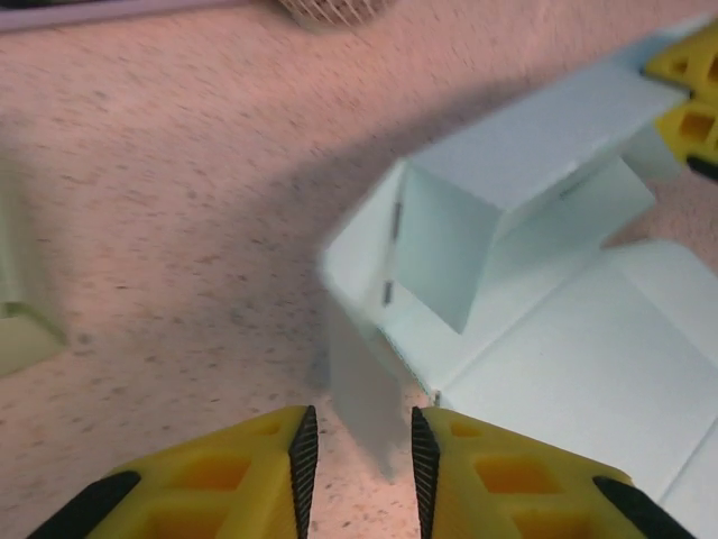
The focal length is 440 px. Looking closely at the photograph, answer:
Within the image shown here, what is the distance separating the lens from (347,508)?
0.177 metres

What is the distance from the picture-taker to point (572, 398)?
217 millimetres

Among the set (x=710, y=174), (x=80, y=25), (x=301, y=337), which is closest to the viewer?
(x=710, y=174)

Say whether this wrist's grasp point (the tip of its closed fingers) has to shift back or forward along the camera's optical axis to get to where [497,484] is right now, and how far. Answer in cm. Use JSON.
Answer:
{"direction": "back", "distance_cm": 2.2}

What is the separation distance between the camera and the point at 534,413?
209 millimetres

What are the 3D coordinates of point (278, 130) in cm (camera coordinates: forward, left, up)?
(25.5, 4.7, 8.1)

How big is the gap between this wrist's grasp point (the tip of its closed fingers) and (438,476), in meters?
0.028

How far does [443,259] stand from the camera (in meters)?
0.138

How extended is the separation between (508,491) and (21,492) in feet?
0.589

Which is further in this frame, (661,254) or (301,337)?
(661,254)

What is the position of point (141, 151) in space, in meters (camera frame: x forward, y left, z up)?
(0.232, 0.116, 0.063)

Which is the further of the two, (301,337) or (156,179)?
(156,179)

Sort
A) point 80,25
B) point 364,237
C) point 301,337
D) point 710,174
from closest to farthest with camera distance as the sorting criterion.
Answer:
point 364,237
point 710,174
point 301,337
point 80,25

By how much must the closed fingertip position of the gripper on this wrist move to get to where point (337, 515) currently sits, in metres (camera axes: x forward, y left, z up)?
(0.083, 0.010, -0.066)

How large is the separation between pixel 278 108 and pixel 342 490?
0.688 ft

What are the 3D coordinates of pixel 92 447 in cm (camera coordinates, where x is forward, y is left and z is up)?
(17.0, 10.5, -7.0)

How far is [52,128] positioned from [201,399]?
16.5 cm

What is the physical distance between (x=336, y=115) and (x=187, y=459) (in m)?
0.237

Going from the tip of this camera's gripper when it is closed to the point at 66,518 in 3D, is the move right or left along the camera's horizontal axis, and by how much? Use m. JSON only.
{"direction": "left", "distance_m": 0.037}

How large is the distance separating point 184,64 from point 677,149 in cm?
25.9

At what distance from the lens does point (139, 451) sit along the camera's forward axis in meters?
0.172

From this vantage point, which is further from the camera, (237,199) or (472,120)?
(472,120)

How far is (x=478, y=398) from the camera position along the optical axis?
0.208 meters

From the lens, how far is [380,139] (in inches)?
10.51

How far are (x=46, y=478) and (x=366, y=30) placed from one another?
1.026 ft

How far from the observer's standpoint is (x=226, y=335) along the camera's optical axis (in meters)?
0.199

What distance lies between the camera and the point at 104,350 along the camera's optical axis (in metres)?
0.186
